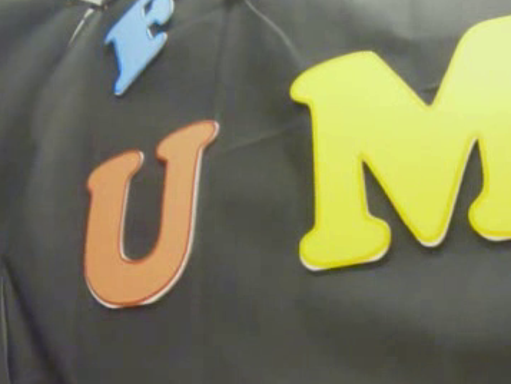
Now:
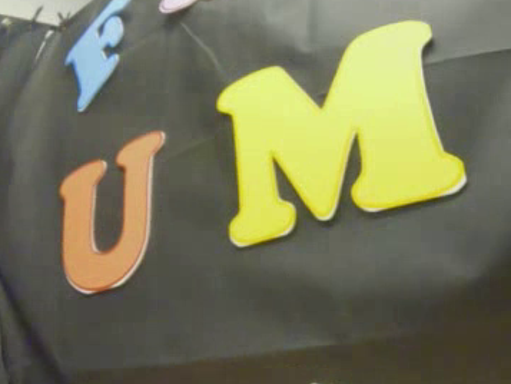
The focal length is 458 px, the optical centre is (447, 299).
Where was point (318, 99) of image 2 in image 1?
[425, 95]
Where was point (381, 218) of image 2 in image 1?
[505, 249]
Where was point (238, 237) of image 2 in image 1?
[311, 257]
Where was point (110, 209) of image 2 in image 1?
[146, 210]
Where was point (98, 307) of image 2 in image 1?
[124, 325]
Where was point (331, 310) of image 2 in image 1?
[436, 358]
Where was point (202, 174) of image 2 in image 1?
[266, 175]
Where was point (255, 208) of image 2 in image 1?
[336, 223]
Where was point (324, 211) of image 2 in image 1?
[430, 234]
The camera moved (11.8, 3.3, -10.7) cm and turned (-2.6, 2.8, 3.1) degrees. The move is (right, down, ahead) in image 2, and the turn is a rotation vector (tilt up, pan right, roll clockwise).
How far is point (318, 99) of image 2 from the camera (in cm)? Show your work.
Same point in image 1: (425, 95)
Lens distortion: too large to triangulate
Depth ≈ 57.8 cm
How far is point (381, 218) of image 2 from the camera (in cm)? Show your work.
Same point in image 1: (505, 249)
Lens distortion: too large to triangulate
Depth ≈ 56.6 cm
